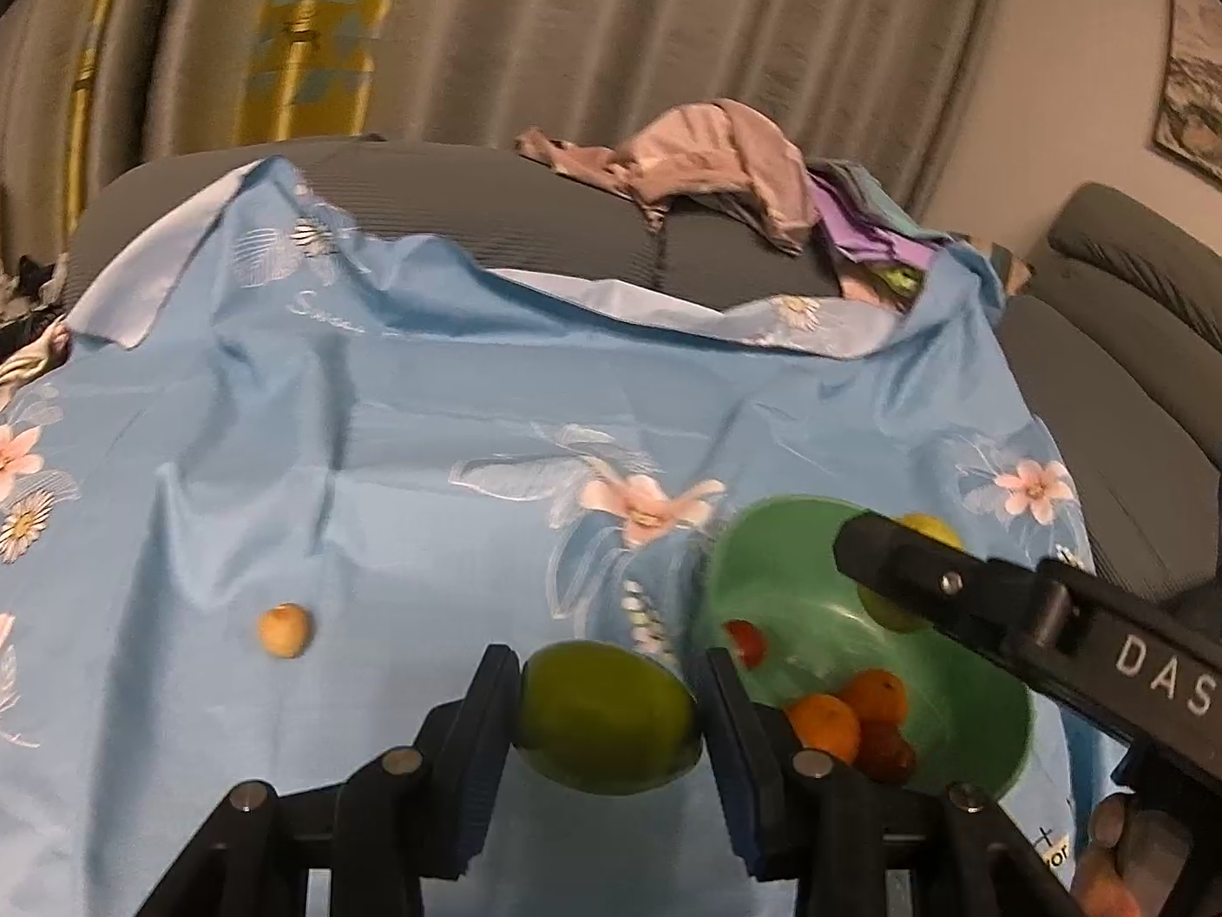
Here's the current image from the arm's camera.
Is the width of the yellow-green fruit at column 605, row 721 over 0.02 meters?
yes

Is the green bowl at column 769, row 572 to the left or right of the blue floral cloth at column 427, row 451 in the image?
right

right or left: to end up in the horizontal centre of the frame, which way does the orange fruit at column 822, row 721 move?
left

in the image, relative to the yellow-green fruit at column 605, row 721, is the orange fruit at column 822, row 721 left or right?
right

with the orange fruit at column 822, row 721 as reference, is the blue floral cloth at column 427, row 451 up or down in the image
up

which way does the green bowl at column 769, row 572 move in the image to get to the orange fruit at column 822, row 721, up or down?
down

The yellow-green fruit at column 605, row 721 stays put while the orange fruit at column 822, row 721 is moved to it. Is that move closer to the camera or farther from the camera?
closer

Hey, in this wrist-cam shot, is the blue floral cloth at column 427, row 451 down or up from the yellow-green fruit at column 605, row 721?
up

